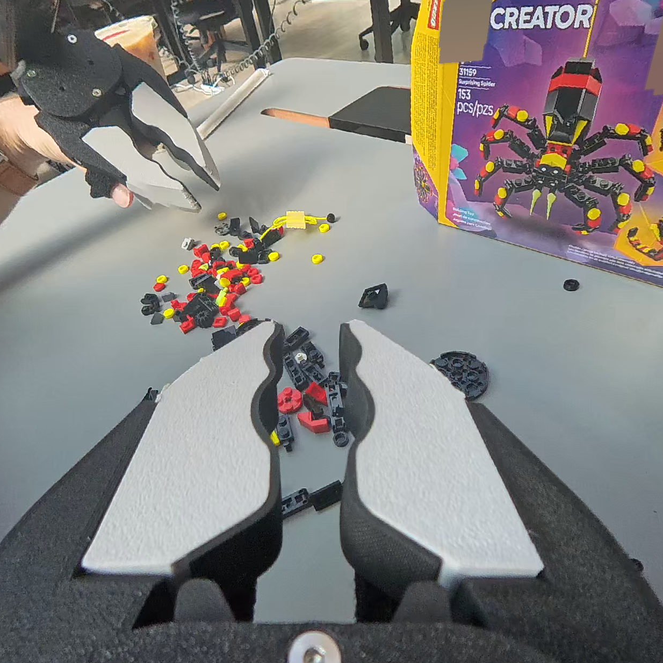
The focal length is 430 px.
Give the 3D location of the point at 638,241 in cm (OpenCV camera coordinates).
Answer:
(16.5, -4.6, 24.5)

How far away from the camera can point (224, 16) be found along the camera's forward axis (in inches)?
131.10

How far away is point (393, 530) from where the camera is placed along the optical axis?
0.216ft

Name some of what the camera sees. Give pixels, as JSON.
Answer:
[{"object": "drink cup", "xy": [132, 40]}, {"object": "black round plate", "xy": [461, 372]}]

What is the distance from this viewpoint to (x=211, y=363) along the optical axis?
104 mm

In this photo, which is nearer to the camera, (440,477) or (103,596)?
(103,596)

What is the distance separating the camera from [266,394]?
0.096m

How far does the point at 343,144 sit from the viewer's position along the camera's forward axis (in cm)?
47.4

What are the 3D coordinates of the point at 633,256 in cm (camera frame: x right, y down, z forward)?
(16.7, -4.0, 25.2)

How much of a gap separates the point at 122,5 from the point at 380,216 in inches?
174.85

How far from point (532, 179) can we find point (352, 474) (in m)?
0.250

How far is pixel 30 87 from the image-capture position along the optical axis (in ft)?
1.019

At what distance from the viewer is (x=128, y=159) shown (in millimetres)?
328

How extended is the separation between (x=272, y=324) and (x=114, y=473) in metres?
0.060

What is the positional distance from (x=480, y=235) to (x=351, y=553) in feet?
0.932

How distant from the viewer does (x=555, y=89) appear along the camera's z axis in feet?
0.764
